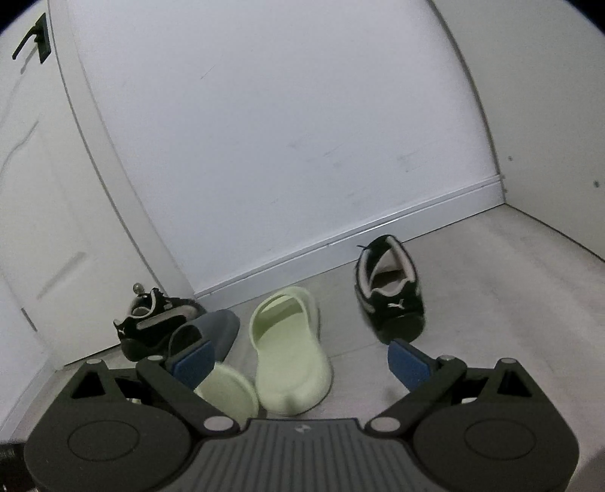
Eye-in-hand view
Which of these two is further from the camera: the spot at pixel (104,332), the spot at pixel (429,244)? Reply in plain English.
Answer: The spot at pixel (104,332) is farther.
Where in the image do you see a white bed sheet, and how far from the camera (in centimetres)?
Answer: I don't see a white bed sheet.
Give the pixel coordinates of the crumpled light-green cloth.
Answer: I can't tell, because I don't see any crumpled light-green cloth.
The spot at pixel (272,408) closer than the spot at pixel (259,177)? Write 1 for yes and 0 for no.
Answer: 1
